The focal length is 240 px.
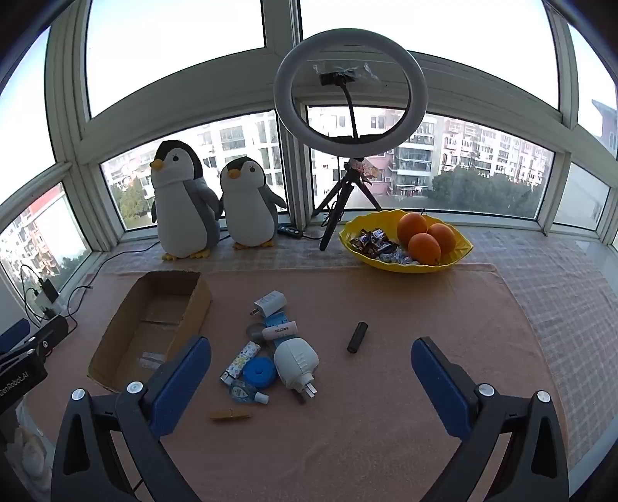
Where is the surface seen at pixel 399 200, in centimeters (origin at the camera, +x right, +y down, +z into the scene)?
(24.7, -18.9, 61.5)

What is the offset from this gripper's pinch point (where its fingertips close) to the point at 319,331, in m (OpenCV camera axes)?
(0.013, 0.064, 0.248)

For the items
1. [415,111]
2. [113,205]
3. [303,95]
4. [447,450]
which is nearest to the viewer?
[447,450]

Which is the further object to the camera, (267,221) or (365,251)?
(267,221)

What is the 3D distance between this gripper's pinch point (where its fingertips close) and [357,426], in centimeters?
21.5

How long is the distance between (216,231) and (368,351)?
0.451m

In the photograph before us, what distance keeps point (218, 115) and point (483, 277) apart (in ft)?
2.313

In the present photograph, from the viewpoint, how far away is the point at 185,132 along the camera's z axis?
48.3 cm

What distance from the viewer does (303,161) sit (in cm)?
51.2

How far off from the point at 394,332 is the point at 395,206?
39.7cm

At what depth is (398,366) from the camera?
1.034ft

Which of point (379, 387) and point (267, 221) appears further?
point (267, 221)

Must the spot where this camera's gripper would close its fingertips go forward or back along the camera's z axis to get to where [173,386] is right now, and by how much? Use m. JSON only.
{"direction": "back", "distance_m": 0.060}

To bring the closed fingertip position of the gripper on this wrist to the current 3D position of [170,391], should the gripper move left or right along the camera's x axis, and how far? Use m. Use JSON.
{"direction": "left", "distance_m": 0.051}

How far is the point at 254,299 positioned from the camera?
43.9 cm

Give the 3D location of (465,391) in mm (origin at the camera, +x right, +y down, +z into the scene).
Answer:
(54, 42, 62)

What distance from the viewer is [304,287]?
0.455 meters

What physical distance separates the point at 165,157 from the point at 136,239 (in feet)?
1.294

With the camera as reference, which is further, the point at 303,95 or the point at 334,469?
the point at 303,95

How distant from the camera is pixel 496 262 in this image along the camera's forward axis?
1.530 feet

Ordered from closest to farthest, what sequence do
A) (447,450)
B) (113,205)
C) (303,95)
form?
(447,450) < (303,95) < (113,205)

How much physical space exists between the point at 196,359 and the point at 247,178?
1.478 ft

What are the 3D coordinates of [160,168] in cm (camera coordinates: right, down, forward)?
(-34.0, -22.8, 42.8)

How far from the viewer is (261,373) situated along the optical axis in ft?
1.019

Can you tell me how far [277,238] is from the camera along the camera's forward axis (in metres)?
0.594

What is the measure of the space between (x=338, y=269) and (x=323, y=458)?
1.155ft

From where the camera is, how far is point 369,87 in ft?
1.176
